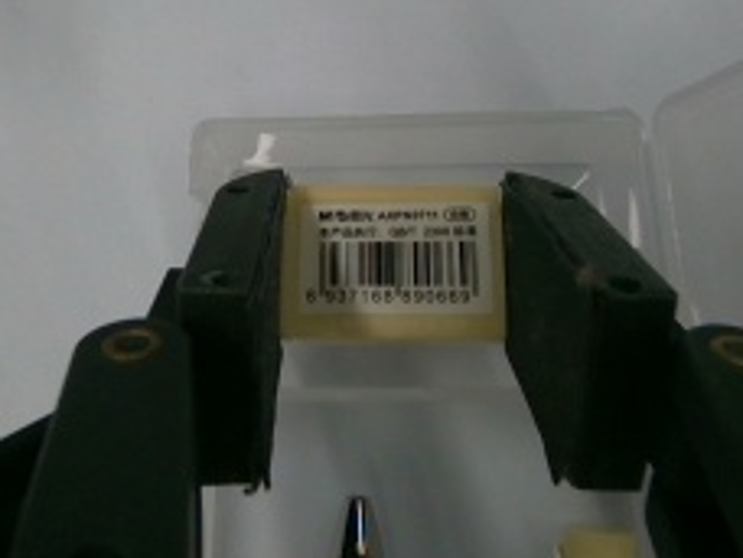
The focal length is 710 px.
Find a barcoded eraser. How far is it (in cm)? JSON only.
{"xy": [392, 279], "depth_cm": 8.7}
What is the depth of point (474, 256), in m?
0.087
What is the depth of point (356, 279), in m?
0.087
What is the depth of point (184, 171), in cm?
13.5
